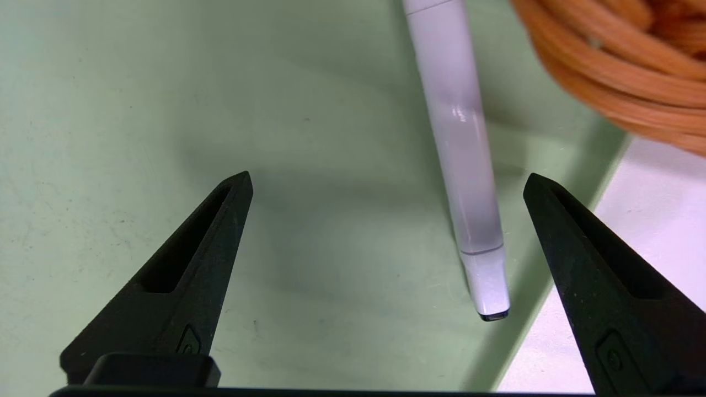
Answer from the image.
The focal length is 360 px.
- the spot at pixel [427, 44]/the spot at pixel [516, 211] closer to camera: The spot at pixel [427, 44].
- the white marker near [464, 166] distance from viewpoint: 11.1 centimeters.
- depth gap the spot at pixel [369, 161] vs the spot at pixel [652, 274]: 5.5 centimeters.
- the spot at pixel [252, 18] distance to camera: 11.6 centimeters.
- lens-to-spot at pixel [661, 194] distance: 13.8 centimeters.
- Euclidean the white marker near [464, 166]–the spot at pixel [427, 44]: 3.8 centimeters.
